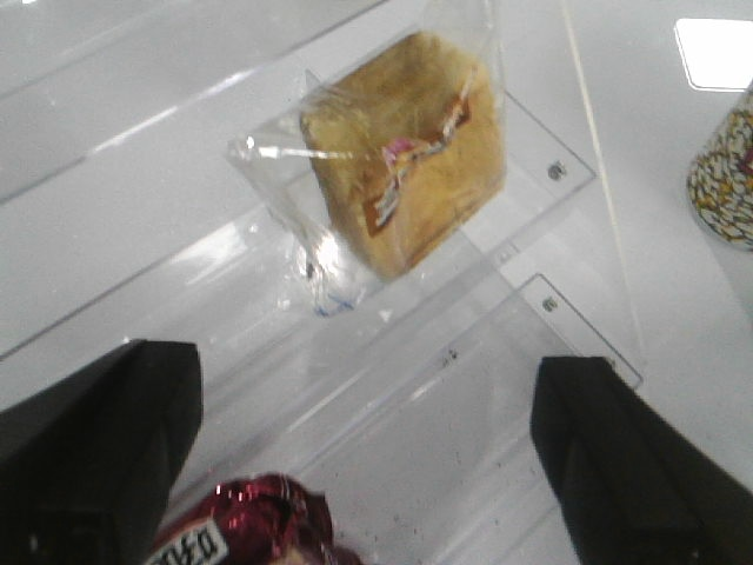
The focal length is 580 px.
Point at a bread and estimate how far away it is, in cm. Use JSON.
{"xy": [404, 135], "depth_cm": 19.3}
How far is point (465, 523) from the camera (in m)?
0.31
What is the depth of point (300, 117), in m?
0.19
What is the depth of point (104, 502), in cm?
6.8
